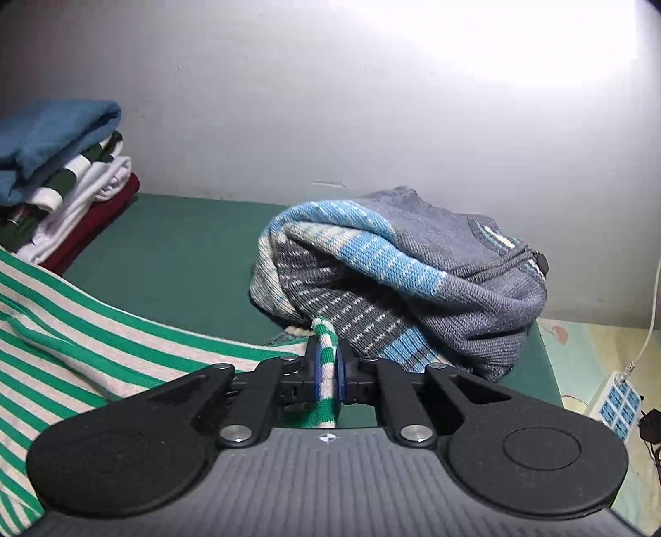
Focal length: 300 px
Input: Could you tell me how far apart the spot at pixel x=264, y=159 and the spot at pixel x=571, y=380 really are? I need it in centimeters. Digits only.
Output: 53.8
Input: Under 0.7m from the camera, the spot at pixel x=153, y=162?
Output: yes
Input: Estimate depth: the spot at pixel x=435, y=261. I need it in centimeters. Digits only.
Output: 20.3
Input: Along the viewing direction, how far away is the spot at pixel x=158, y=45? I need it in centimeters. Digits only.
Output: 25.8
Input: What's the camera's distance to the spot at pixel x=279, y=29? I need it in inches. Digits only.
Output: 9.9
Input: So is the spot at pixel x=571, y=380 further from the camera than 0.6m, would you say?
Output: no
